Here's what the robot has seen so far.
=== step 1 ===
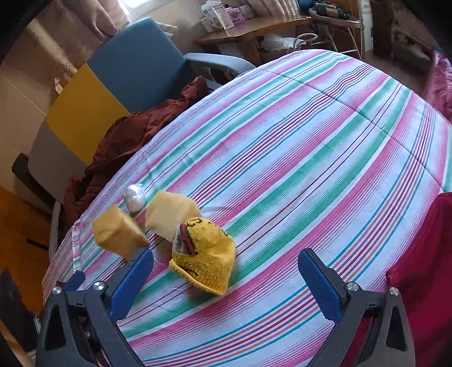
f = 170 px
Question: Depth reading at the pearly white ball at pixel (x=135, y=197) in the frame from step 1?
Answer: 24.3 centimeters

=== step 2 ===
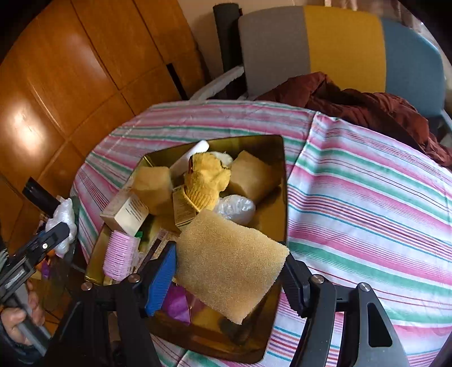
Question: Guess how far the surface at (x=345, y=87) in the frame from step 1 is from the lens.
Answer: 21.2 centimeters

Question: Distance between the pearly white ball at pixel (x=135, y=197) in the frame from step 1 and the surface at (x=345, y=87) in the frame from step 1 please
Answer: 41.1 centimeters

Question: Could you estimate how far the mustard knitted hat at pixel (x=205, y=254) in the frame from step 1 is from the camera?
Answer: 15.5 centimeters

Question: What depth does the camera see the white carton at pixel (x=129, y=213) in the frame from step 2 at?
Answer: 24.0 centimeters

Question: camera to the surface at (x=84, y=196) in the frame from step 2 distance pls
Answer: 44.6 centimeters

